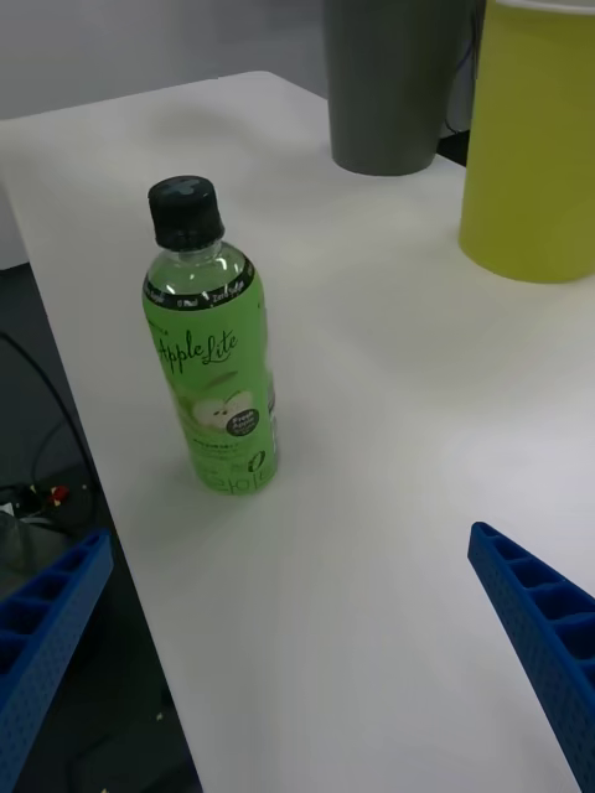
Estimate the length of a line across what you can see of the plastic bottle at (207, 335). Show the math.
Real size ≈ 6.0 cm
Edge pixels: (156, 352), (265, 318)
Size in the image = √((265 - 156)² + (352 - 318)²) = 114 px
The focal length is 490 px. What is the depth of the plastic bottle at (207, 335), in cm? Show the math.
Distance from the camera = focal length · real size / size in the image = 490 · 6.0 / 114 = 25.8 cm
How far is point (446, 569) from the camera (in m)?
0.297
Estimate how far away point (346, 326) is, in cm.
46.7
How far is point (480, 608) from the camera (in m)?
0.279
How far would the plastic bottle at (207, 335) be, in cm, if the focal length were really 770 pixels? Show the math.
Distance from the camera = focal length · real size / size in the image = 770 · 6.0 / 114 = 40.5 cm
